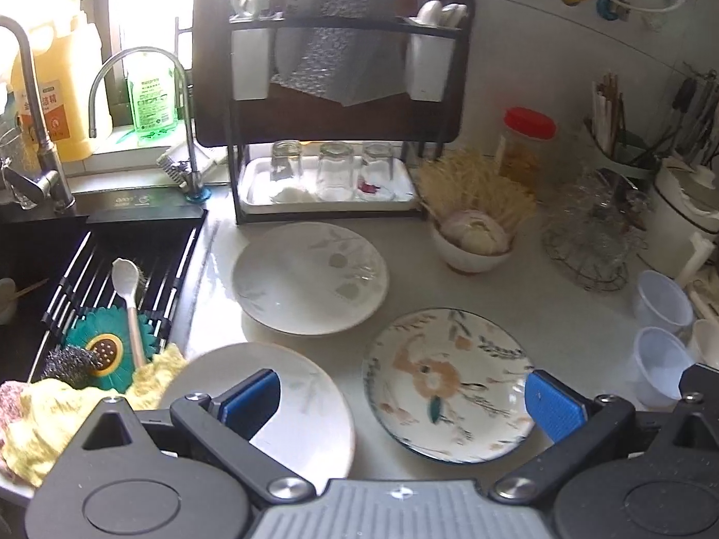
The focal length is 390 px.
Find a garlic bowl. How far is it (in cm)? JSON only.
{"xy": [474, 246], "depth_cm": 46.1}
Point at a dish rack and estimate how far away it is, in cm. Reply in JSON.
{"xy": [344, 24], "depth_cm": 36.2}
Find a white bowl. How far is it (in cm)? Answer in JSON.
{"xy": [716, 340], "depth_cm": 48.2}
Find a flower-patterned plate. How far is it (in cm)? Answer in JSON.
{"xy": [448, 383], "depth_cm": 39.5}
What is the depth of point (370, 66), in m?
0.421
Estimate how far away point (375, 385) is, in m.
0.369
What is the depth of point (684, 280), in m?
0.556
